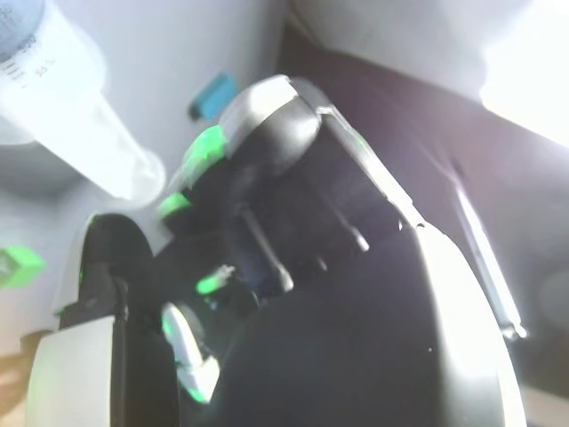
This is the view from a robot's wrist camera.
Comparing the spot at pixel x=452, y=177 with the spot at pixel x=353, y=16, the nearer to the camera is the spot at pixel x=353, y=16.
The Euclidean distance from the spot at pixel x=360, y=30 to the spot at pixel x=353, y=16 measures 1 inch.
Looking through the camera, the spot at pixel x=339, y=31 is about 17 inches away.
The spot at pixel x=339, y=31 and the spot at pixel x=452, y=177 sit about 13 inches from each other.
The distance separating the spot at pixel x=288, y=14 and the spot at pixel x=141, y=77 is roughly 10 inches.
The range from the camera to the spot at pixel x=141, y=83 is 12 inches.
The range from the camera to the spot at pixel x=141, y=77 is 11 inches.
